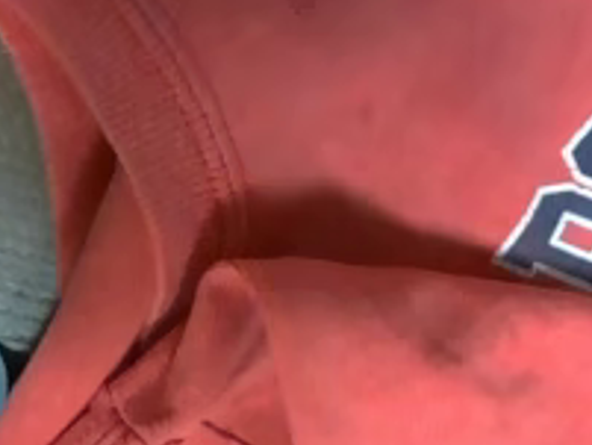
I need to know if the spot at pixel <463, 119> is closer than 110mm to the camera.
Nope.
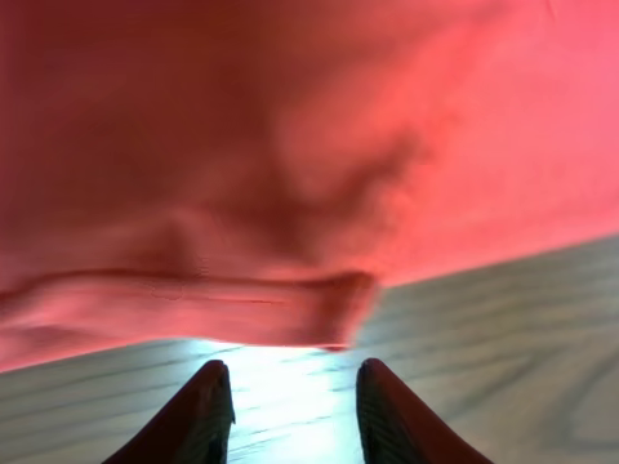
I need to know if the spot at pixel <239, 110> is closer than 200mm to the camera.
Yep.
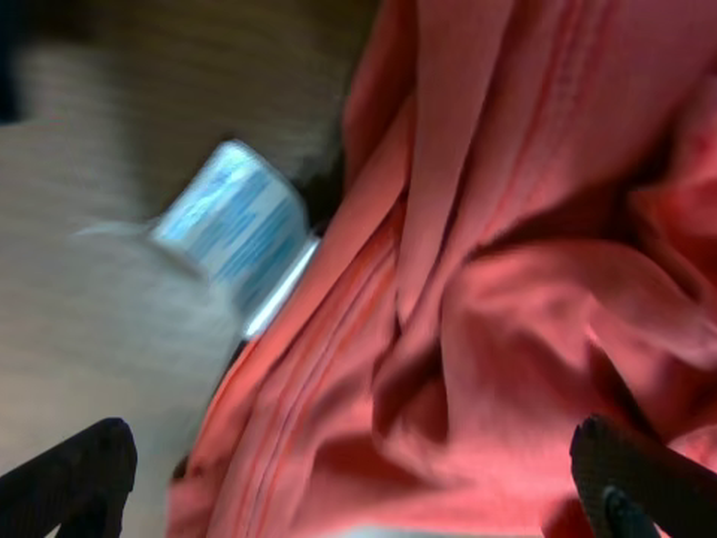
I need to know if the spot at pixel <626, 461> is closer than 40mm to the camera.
Nope.
